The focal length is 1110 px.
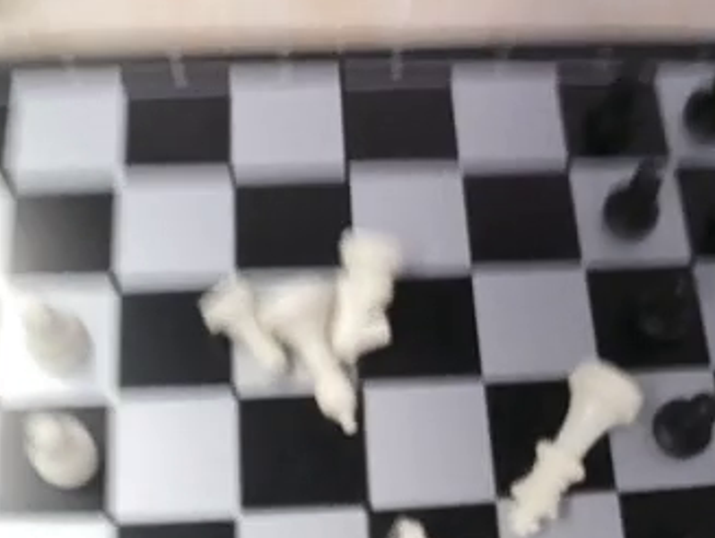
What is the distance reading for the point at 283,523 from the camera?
0.274m

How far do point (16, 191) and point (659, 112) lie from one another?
18.9cm

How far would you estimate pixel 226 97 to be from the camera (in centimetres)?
32.1

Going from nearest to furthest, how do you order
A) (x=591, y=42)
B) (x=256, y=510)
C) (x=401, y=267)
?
(x=256, y=510)
(x=401, y=267)
(x=591, y=42)

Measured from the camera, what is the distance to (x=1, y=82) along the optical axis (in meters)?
0.321

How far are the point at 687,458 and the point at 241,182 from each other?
142 mm

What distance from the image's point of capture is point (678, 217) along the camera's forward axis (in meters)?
0.311

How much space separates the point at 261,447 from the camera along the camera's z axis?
0.923ft

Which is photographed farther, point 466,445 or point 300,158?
point 300,158

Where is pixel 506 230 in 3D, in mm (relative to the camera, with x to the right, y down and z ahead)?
(41, -11, 308)

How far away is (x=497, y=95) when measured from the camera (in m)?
0.325

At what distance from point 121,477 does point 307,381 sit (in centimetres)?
5.3

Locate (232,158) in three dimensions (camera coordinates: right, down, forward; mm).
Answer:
(-35, -31, 313)

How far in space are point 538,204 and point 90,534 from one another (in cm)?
15.0

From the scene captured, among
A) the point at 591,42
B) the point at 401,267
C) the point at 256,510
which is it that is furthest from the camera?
the point at 591,42

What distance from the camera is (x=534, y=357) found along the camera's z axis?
293 mm

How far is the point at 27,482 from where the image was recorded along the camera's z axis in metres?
0.276

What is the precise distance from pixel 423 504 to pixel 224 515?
50 mm

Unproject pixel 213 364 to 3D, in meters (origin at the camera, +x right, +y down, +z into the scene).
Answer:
(-0.038, 0.025, 0.290)

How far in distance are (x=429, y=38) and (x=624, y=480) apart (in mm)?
153

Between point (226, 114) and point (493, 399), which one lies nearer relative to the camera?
point (493, 399)

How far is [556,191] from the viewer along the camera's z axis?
12.34 inches

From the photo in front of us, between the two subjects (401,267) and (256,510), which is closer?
(256,510)
